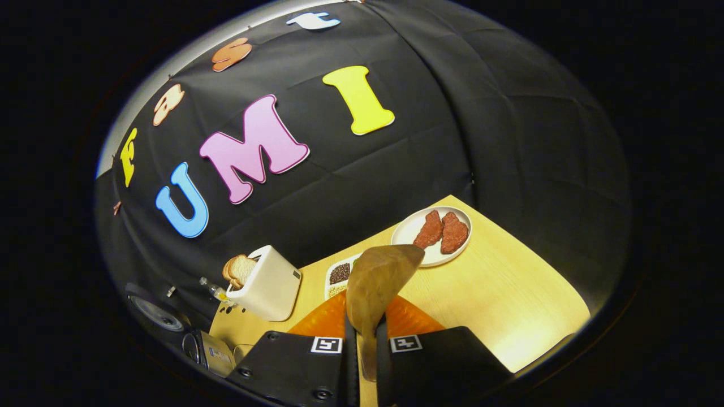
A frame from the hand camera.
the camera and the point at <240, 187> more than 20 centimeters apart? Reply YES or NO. YES
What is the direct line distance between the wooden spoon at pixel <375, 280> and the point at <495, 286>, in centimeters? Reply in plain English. A string stretched from the wooden spoon at pixel <375, 280> to the point at <495, 286> would measure 27.4 centimeters.
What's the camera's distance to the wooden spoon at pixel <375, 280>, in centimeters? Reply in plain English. Seen from the camera, the wooden spoon at pixel <375, 280> lies at a depth of 9.0 centimeters.
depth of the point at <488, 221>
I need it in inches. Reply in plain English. The point at <488, 221> lies at roughly 13.9 inches from the camera.
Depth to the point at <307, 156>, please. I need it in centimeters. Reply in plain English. The range from the camera to the point at <307, 156> is 54.6 centimeters.
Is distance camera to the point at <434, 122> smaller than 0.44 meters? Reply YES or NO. NO
